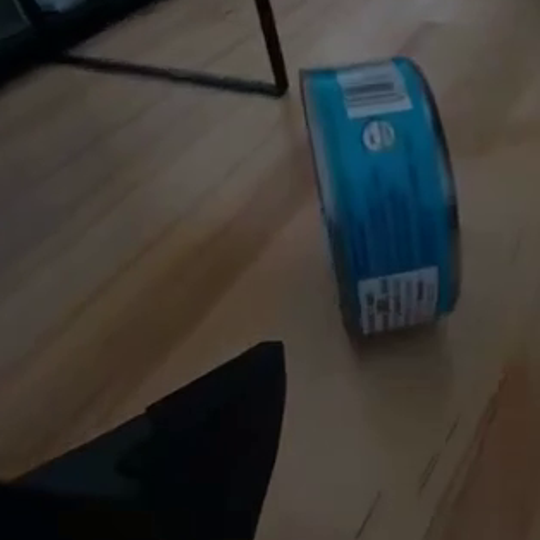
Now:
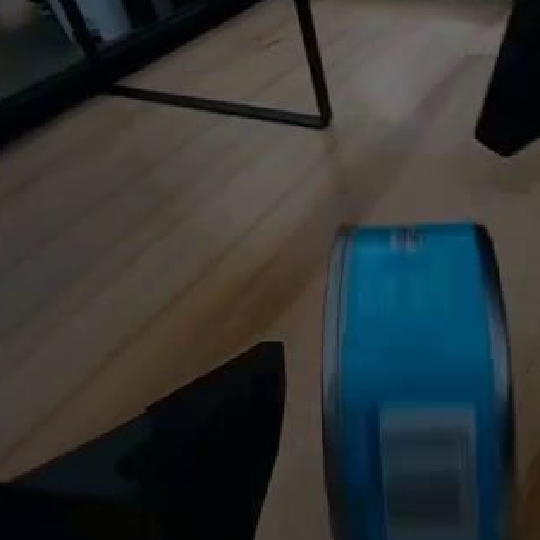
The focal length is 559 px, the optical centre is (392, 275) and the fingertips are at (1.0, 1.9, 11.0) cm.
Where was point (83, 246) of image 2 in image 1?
[32, 216]
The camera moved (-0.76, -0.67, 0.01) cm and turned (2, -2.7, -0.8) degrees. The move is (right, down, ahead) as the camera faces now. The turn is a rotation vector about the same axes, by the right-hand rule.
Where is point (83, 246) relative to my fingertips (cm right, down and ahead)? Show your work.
Match in image 1: (32, 216)
Lens distortion: small, but there's too little parallax to triangulate reliably
Estimated depth ≈ 27.2 cm
Right of the camera ≈ -15.2 cm
Down from the camera ≈ -1.4 cm
From the fingertips = (right, down, depth) − fingertips = (-15.2, -1.4, 27.2) − (1.0, 1.9, 11.0) = (-16.2, -3.3, 16.2) cm
Would closing now pinch that exact spot? no
